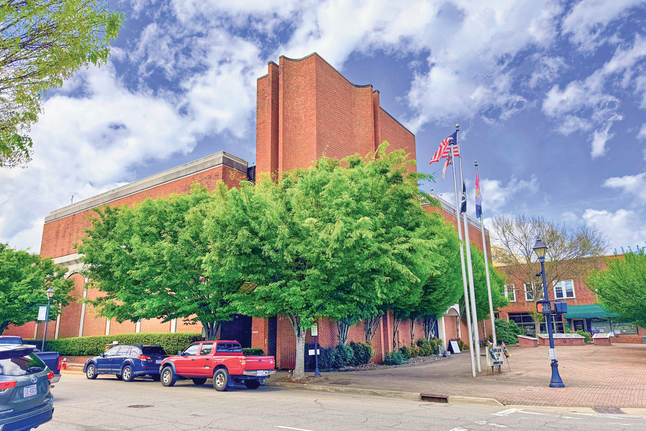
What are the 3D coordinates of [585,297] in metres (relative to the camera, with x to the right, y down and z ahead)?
(31.45, 9.75, 54.25)

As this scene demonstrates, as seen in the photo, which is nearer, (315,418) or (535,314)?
(315,418)

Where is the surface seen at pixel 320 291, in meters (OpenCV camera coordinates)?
(-0.11, 2.78, 16.69)

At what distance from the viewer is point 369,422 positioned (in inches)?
370

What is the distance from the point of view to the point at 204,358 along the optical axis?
15.8 m

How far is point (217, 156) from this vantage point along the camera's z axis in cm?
3031

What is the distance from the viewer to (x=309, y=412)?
10547mm

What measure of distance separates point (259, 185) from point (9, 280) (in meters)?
24.2

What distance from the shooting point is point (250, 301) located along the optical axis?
17.4 meters

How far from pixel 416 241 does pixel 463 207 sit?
5.01 m

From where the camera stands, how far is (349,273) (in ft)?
52.8

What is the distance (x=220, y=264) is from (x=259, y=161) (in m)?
13.3

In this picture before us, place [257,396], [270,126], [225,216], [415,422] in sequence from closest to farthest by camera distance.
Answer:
[415,422]
[257,396]
[225,216]
[270,126]

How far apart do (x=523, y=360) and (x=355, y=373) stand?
12.3 metres

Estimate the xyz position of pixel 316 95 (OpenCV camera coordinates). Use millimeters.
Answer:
(-388, -7535, 28406)

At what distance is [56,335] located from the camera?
1640 inches

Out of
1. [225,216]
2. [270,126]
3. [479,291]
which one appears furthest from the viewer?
[479,291]

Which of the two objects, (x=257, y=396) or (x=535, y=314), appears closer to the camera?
(x=257, y=396)

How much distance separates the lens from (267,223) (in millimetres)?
15812

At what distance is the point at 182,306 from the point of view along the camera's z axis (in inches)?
742

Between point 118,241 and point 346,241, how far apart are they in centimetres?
1175

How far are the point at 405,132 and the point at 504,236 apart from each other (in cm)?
1646

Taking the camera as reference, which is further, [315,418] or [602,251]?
[602,251]
